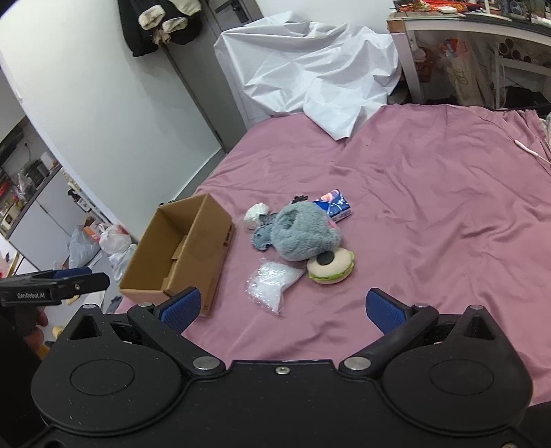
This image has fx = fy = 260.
> Is the grey furry toy located at (303,232) more than 200 millimeters in width? Answer yes or no.
No.
> I want to know how far the grey furry toy located at (303,232) is from the camera. [mm]
The depth is 326 millimeters.
> Of the white sheet located at (284,64) and the pink bed sheet located at (448,226), which lies nearer to the camera?
Closer: the pink bed sheet
